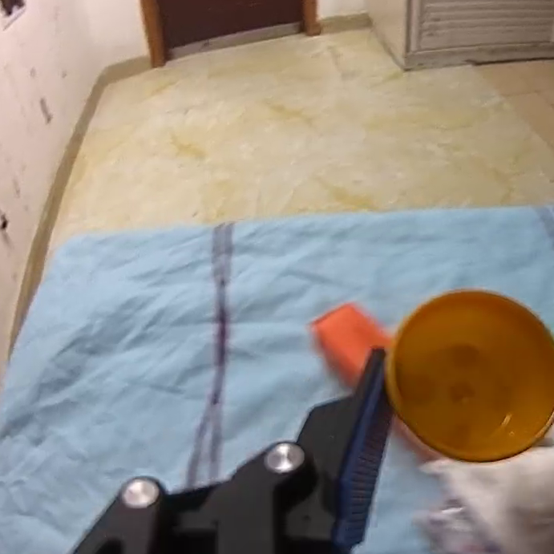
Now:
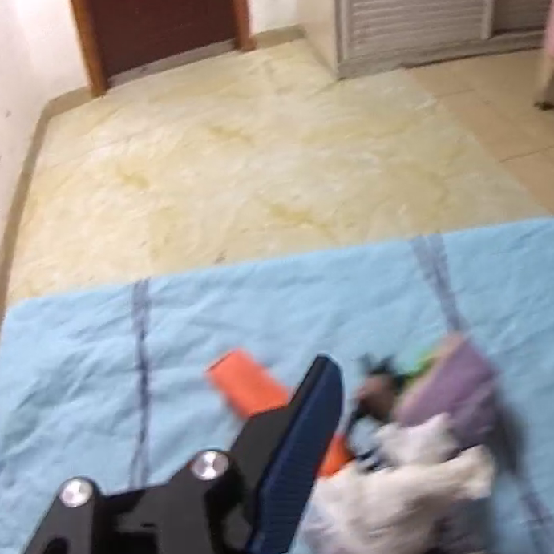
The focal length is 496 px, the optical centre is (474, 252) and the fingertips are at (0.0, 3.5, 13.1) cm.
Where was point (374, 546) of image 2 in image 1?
[534, 539]
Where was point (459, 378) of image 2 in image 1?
out of view
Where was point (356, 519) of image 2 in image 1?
[515, 506]
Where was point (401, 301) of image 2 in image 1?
[530, 269]
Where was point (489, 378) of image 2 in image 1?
out of view
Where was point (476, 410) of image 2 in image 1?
out of view
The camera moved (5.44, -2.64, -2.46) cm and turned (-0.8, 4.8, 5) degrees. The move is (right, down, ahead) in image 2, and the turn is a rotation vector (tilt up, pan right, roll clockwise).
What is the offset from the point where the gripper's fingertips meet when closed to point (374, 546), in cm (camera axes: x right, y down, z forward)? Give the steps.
Match in image 1: (534, 539)
Lens distortion: too large to triangulate
Depth by eye: about 16.5 cm
Right of the camera: about -3.9 cm
Down from the camera: about 11.4 cm
Offset = (right, down, depth) - fingertips = (-3.9, 11.4, 16.5) - (0.0, 3.5, 13.1) = (-3.9, 7.9, 3.4) cm
Would the fingertips close on that exact spot? no
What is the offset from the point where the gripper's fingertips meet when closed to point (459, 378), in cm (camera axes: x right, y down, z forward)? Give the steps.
Match in image 1: out of view, so can't triangulate
Depth by eye: about 23.7 cm
Right of the camera: about -0.7 cm
Down from the camera: about 6.2 cm
Offset = (right, down, depth) - fingertips = (-0.7, 6.2, 23.7) - (0.0, 3.5, 13.1) = (-0.7, 2.7, 10.6) cm
Would the fingertips close on that exact spot? no
